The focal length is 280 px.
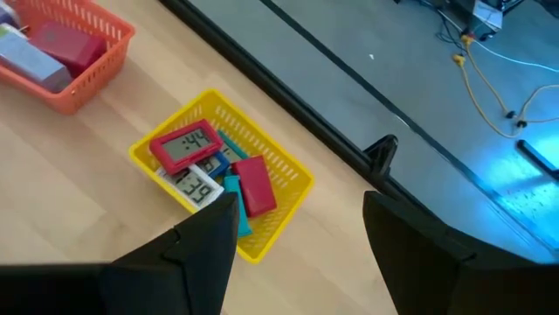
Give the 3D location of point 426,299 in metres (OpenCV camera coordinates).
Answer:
(0.036, 0.035, 0.069)

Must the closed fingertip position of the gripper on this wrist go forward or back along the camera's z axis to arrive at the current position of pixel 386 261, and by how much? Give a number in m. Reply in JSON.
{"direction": "back", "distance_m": 0.021}

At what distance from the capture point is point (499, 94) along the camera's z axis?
2370mm

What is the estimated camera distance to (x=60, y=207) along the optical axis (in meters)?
0.262

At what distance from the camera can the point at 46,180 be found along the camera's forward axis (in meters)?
0.266

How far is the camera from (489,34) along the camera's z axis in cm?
260.3

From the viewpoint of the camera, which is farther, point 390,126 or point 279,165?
point 390,126

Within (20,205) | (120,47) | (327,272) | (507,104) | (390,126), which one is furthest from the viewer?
(507,104)

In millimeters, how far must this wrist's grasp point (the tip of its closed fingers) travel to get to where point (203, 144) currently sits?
198

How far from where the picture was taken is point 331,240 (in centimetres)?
34.7

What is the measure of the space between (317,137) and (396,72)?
1.857 meters

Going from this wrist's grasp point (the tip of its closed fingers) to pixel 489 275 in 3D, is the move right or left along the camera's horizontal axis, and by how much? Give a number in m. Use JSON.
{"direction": "right", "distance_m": 0.028}

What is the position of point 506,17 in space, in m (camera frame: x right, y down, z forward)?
(2.469, -1.491, 3.046)

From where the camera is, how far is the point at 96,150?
292mm

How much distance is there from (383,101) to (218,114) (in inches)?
66.66

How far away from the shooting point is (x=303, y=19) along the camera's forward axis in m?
1.854

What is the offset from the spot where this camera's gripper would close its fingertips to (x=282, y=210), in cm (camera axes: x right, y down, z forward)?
(-0.6, 3.9, 19.4)

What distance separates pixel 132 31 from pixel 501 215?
224.4cm

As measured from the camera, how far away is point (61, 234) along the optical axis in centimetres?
25.4

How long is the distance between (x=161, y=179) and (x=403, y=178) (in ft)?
5.232

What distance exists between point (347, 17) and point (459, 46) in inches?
45.81

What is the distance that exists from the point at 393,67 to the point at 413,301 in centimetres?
217.1

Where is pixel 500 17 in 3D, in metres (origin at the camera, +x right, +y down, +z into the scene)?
(2.005, -1.244, 2.541)

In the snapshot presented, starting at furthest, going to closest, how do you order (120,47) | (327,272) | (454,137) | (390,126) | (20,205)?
(454,137), (390,126), (327,272), (120,47), (20,205)

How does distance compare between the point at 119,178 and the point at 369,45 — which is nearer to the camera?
the point at 119,178

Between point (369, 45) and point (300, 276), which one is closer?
point (300, 276)

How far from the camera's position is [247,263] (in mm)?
302
